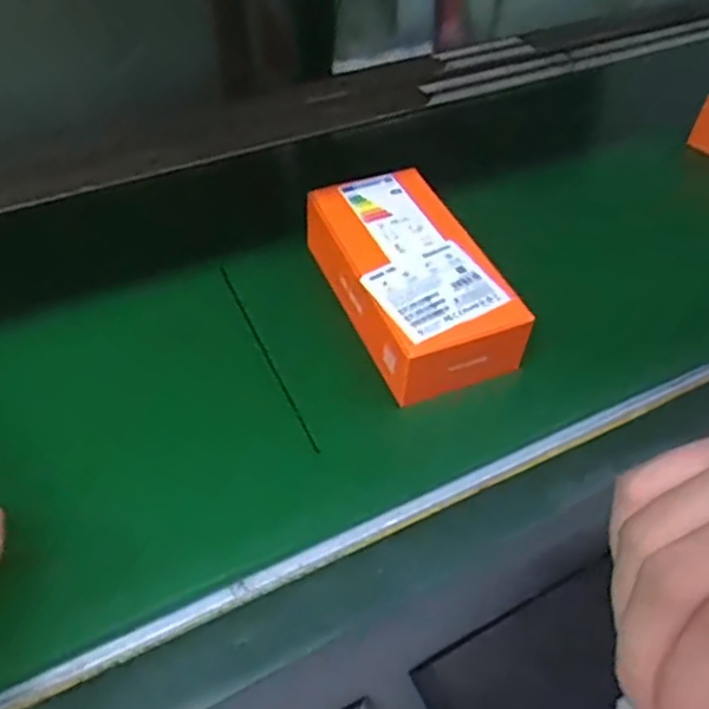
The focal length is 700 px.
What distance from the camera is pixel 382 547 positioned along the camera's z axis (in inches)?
16.49

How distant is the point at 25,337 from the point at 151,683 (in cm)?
34.9

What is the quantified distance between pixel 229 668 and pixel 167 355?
29.4 centimetres

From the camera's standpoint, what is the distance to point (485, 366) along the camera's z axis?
0.490m

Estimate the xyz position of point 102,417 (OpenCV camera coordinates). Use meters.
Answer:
(-0.228, 0.057, 0.628)

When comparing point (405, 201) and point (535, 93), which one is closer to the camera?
point (405, 201)

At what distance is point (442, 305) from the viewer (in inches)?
18.85

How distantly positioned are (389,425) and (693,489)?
38.6 cm

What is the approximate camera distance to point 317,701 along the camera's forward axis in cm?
22.5

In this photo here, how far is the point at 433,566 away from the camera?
0.411 meters

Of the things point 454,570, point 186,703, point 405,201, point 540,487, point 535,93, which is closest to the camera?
point 186,703

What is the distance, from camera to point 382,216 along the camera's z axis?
0.533m

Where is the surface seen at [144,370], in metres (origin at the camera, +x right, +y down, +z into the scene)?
(-0.183, 0.014, 0.607)

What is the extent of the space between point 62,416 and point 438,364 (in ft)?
1.184

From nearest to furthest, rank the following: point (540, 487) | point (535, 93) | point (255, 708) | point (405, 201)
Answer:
point (255, 708), point (540, 487), point (405, 201), point (535, 93)

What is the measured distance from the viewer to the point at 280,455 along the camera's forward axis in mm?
622

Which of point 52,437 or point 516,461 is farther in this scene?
point 52,437

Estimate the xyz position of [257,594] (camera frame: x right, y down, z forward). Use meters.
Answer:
(-0.056, 0.139, 0.403)

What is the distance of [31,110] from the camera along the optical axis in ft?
4.761

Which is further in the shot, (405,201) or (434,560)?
(405,201)

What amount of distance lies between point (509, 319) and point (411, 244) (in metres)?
0.100

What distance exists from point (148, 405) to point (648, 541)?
1.670 ft

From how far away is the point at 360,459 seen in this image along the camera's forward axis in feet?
1.972
